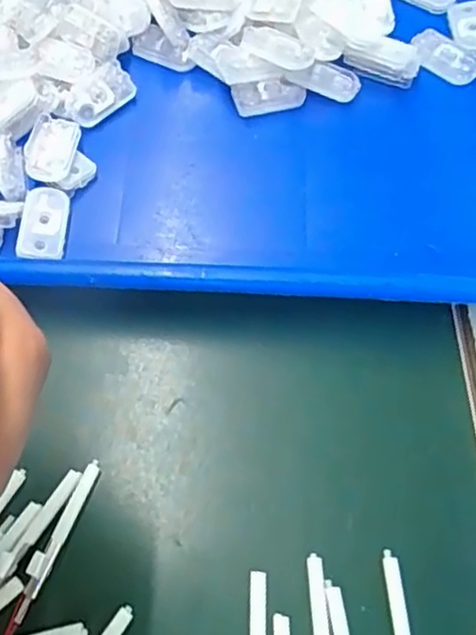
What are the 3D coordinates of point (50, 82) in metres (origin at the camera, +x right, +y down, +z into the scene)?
(-0.097, -0.122, 0.321)

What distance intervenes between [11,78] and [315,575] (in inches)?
10.14

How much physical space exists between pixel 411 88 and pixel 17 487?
0.891ft

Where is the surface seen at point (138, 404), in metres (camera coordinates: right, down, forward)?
(-0.042, 0.035, 0.275)

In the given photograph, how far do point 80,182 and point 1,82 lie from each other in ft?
0.22

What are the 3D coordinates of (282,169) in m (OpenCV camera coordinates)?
(0.021, -0.074, 0.319)

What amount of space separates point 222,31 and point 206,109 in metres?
0.04

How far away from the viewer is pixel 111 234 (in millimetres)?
306

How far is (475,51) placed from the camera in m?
0.34

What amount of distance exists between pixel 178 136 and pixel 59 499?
18.1cm

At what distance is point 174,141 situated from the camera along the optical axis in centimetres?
32.6

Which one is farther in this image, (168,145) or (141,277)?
(168,145)

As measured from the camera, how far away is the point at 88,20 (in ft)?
1.07

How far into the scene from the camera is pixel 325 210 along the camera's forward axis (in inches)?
12.23

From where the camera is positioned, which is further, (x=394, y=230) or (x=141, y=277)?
(x=394, y=230)

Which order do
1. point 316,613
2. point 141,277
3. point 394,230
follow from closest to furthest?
point 316,613, point 141,277, point 394,230

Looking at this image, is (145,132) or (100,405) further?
(145,132)

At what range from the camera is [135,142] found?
1.070 feet

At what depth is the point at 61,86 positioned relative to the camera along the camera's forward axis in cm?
32.4

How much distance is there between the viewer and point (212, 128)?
1.076 feet

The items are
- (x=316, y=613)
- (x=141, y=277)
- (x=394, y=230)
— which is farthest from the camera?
(x=394, y=230)

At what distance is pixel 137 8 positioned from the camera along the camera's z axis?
1.094 feet

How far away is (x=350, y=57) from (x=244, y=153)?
7.5cm
